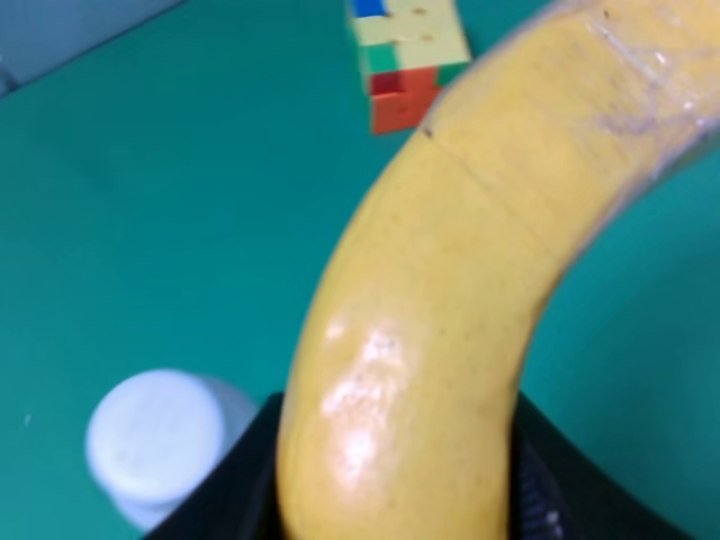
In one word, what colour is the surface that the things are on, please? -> Green
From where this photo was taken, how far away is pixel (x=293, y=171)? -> It's roughly 40 cm from the lens.
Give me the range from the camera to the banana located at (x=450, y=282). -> Close to 8 cm.
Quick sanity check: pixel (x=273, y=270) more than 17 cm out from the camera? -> Yes
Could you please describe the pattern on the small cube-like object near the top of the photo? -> It has a patchwork of coloured squares, including yellow, blue, green and red.
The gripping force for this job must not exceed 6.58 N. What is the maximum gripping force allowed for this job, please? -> The maximum gripping force allowed is 6.58 N.
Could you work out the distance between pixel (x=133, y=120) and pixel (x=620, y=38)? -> Best guess: 36 cm.
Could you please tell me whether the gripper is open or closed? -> The gripper's dark fingers are apart, so it is at least partly open.
